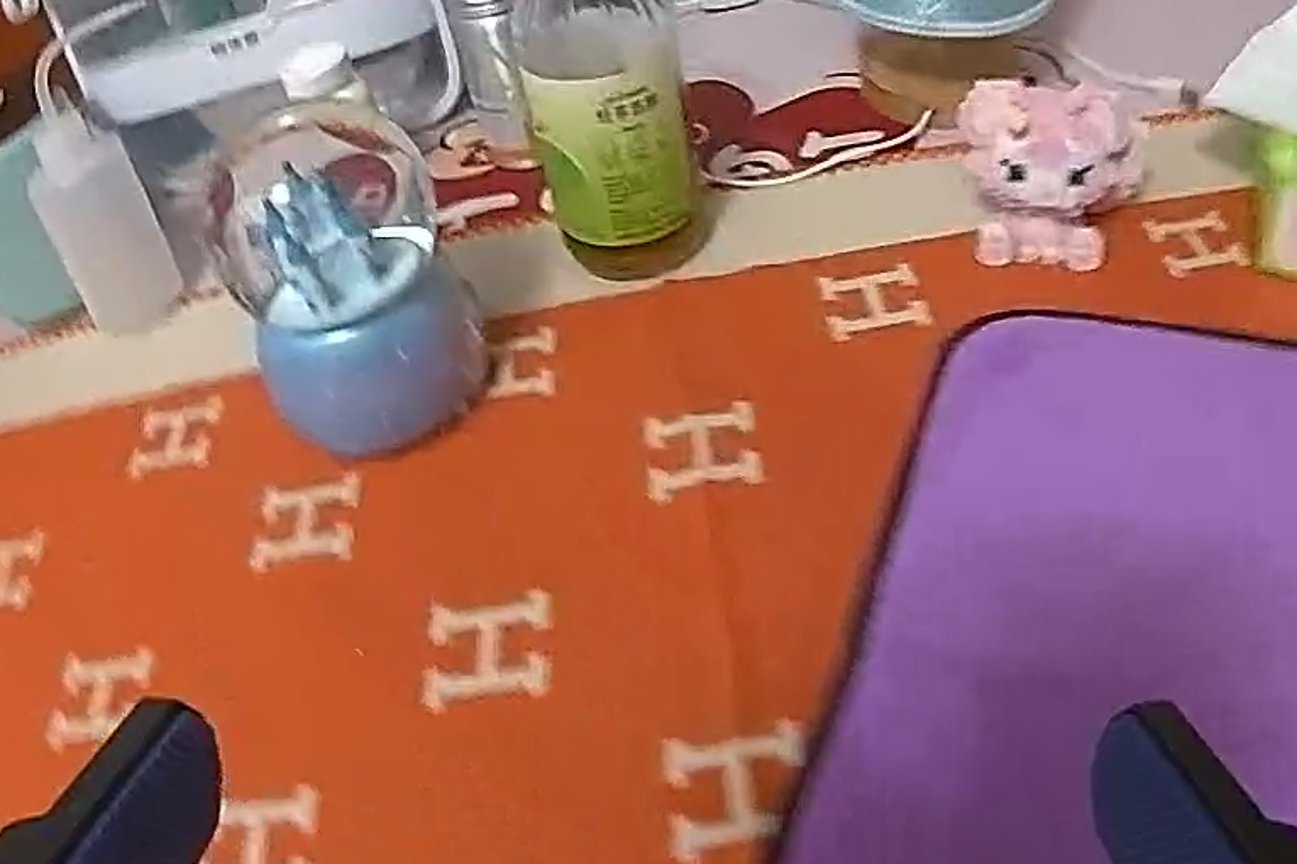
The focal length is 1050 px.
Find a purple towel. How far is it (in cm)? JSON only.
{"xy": [1228, 607], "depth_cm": 33.1}
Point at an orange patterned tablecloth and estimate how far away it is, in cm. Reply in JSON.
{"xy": [347, 624], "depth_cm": 39.6}
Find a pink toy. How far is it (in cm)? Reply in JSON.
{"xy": [1050, 158], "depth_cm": 43.5}
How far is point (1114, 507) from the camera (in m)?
0.369
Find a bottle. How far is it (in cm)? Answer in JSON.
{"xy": [610, 82], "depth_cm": 42.4}
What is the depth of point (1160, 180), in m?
0.502
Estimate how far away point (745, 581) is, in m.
0.382
